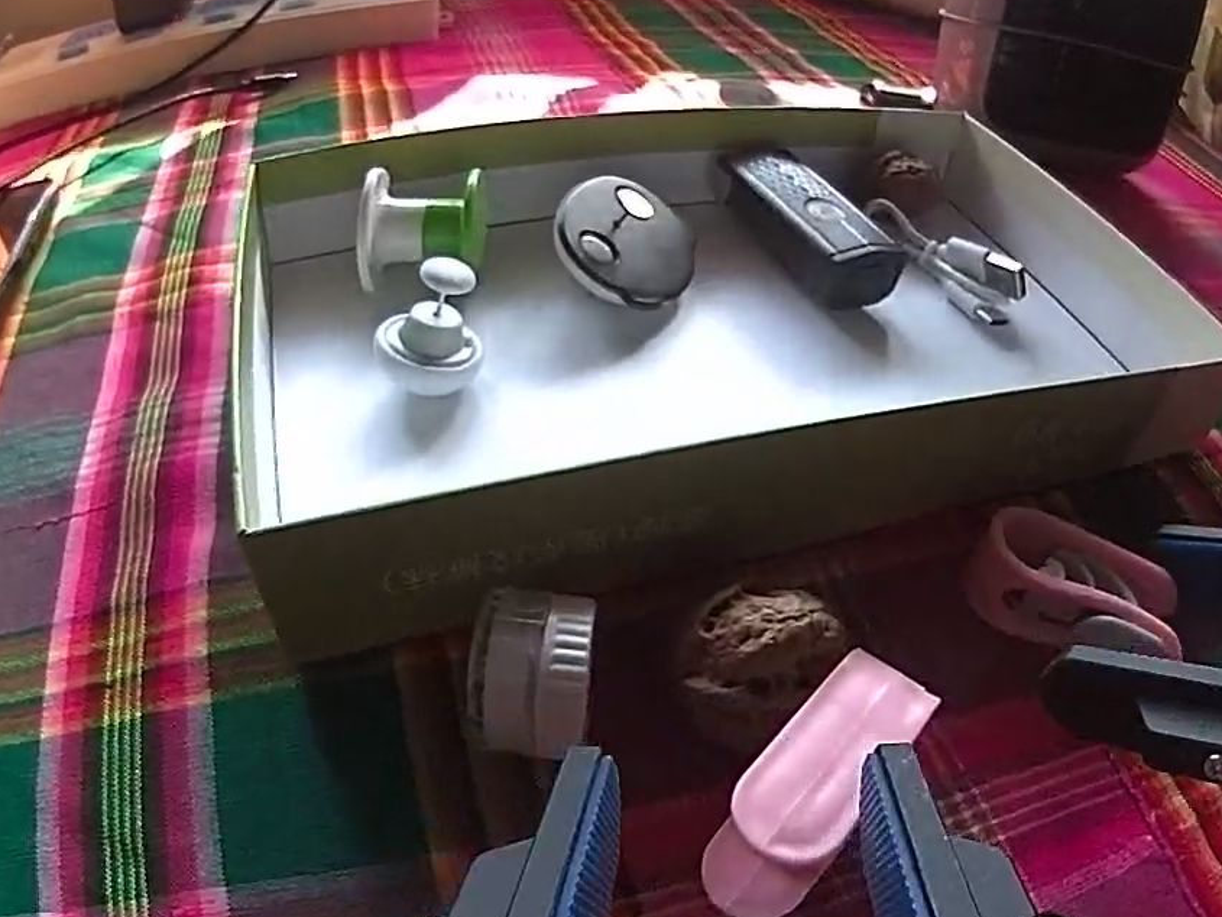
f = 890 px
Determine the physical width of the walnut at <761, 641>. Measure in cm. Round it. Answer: 3 centimeters
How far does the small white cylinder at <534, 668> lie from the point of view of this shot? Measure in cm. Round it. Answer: 13 centimeters
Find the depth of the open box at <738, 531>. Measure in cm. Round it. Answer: 17 centimeters
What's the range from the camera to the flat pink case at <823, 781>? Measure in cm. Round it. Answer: 13 centimeters
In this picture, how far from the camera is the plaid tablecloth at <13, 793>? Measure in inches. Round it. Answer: 5 inches
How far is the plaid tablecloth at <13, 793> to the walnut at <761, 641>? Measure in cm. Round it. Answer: 14 centimeters
